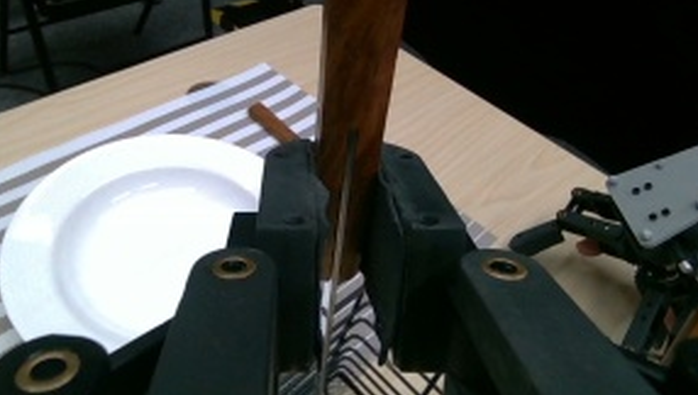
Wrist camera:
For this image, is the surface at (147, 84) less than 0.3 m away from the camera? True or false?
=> False.
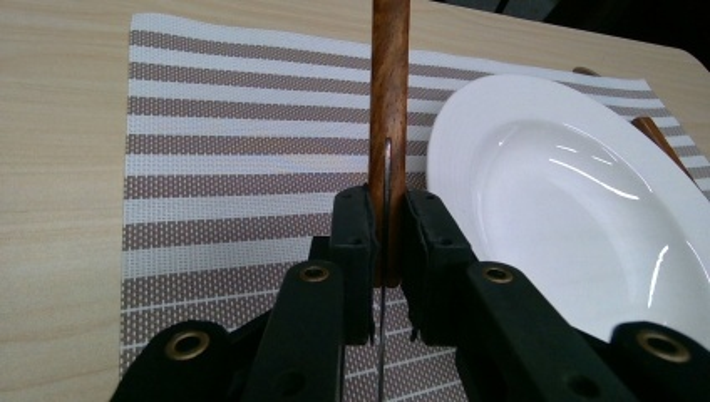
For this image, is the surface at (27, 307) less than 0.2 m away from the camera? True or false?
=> True.
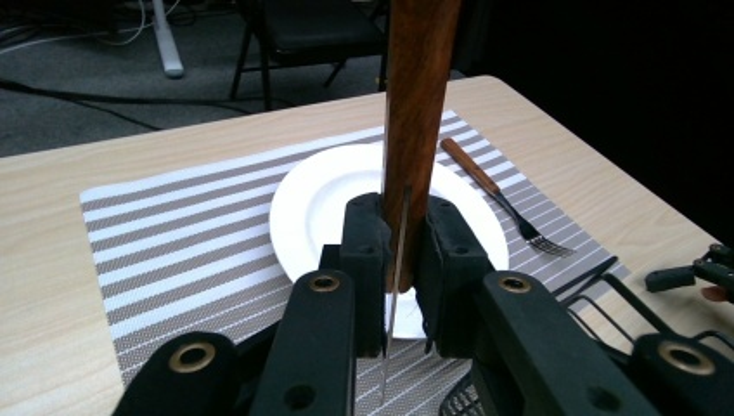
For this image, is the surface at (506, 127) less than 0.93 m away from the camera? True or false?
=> True.
